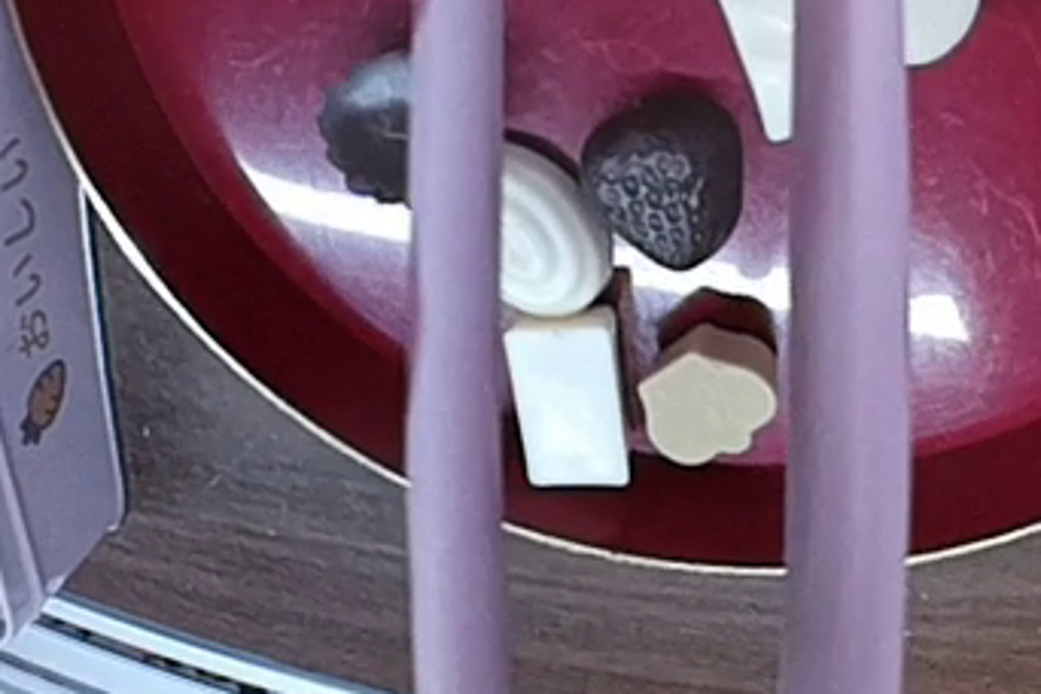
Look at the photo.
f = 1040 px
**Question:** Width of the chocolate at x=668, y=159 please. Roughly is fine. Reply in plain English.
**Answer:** I'd estimate 3 cm.

